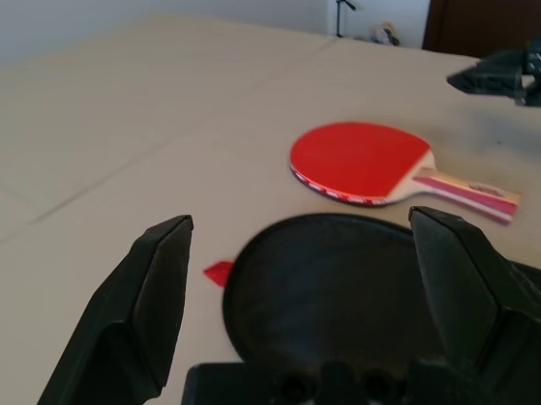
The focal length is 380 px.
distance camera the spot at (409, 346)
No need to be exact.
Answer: 27 cm
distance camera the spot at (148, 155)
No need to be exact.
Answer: 49 cm
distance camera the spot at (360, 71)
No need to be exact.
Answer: 68 cm
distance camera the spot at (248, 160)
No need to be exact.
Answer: 47 cm
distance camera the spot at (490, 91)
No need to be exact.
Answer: 43 cm
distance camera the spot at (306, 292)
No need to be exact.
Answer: 31 cm
